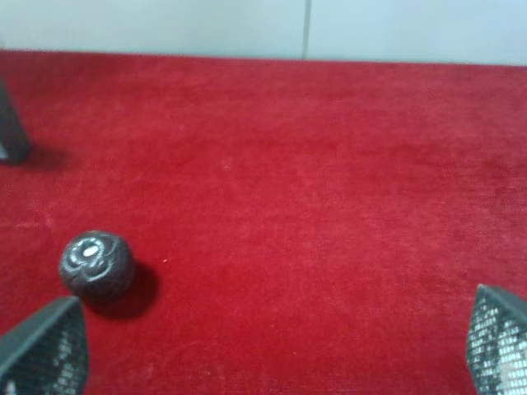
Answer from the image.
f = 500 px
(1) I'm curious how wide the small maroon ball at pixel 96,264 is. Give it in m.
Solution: 0.057 m
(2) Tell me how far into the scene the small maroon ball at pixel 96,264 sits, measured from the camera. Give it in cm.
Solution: 39.8 cm
